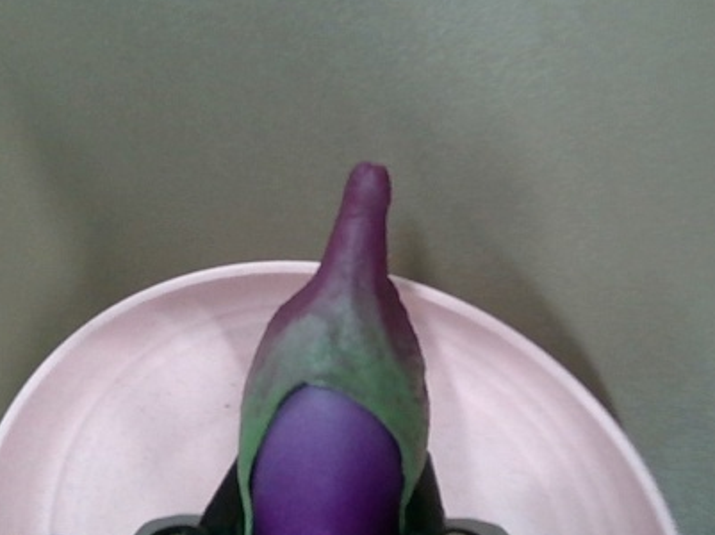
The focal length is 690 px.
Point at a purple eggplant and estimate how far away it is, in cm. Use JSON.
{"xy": [332, 412], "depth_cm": 12.4}
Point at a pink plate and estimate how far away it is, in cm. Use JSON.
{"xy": [115, 439], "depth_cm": 20.2}
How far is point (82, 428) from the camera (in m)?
0.200
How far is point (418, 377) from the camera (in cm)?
13.8
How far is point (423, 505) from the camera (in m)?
0.135
